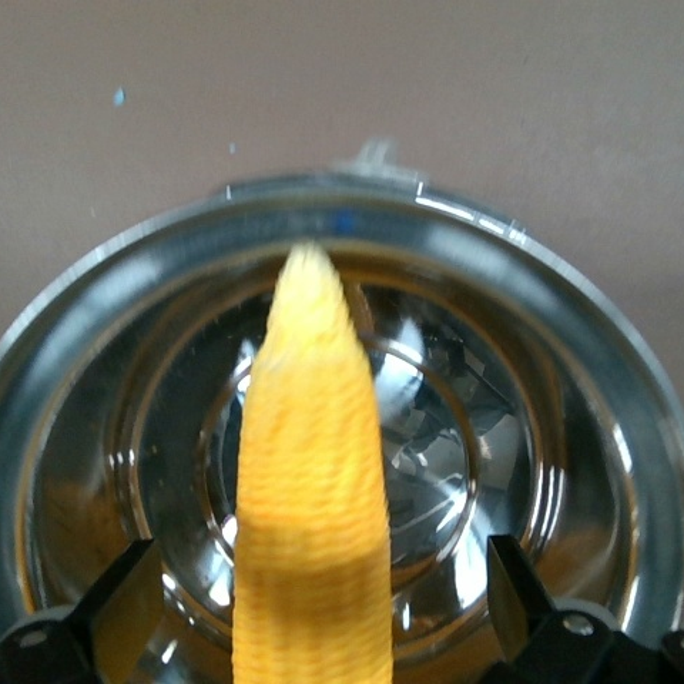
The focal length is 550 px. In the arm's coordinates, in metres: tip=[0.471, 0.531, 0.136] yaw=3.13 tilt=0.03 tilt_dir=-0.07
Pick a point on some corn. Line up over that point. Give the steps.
Corn: at (309, 470)
Where the gripper would land: (332, 519)
Error right in the image: about -0.007 m
Error up in the image: about 0.016 m
Image right, in the arm's axes = (cos(yaw), sin(yaw)) = (cos(3.13), sin(3.13)) = (-1.000, 0.012)
Image up, in the arm's axes = (-sin(yaw), cos(yaw)) = (-0.012, -1.000)
Move = error right * image right + error up * image up = -0.007 * (-1.000, 0.012) + 0.016 * (-0.012, -1.000) = (0.007, -0.016) m
Target = tip + move = (0.471, 0.531) + (0.007, -0.016) = (0.478, 0.515) m
Length of the move = sqrt(0.007^2 + (-0.016)^2) = 0.017 m
Lined up already (within 0.02 m)? 0.017 < 0.02, so yes
